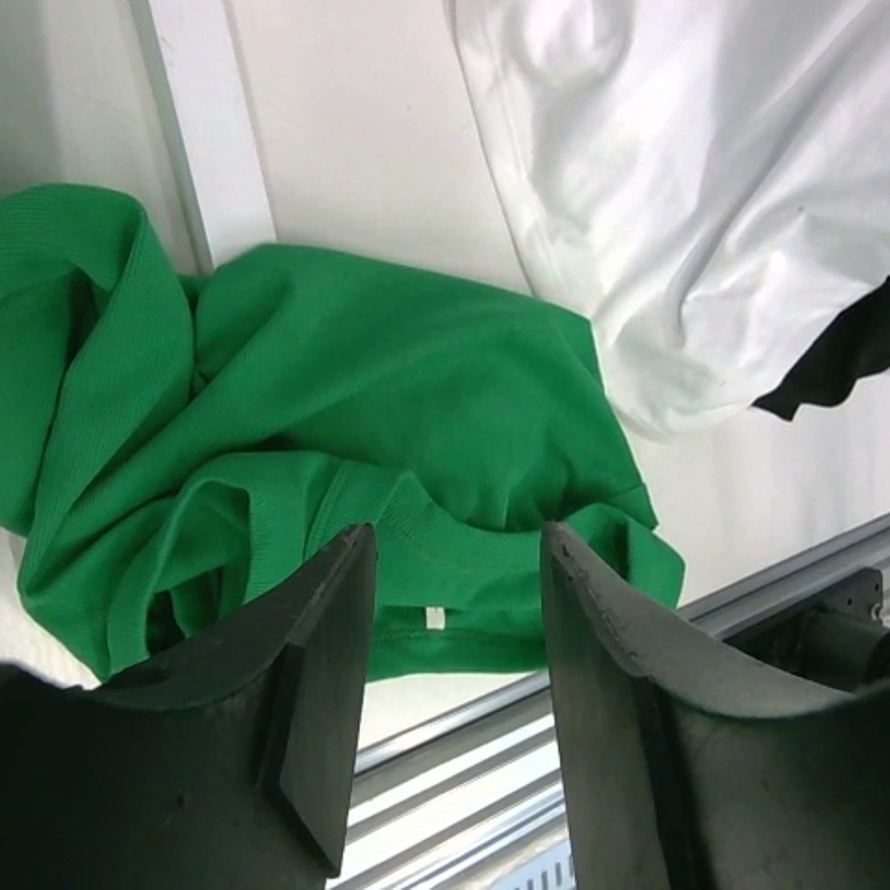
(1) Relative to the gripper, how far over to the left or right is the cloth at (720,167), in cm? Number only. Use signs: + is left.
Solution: -13.6
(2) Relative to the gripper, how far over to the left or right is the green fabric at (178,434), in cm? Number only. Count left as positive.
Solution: 10.2
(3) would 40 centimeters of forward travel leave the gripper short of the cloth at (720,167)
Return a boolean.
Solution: False
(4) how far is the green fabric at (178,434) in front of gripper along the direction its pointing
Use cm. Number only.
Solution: 9.3
